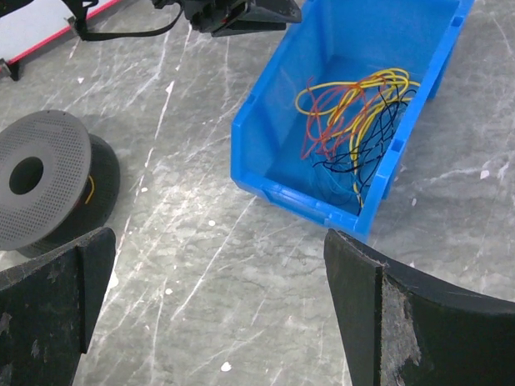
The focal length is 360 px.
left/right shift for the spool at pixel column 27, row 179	27.9 cm left
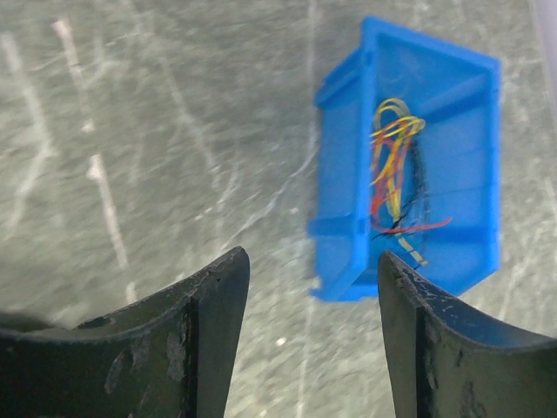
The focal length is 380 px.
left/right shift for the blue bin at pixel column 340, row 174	1.6 cm right
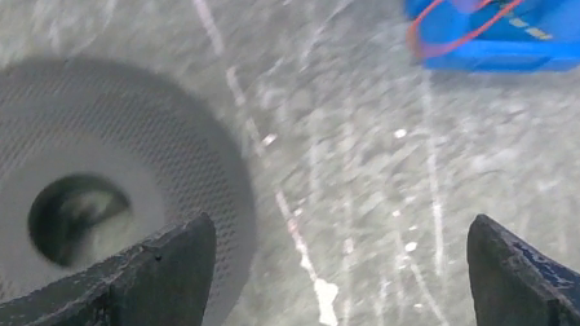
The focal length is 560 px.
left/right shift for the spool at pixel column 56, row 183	17.1 cm left
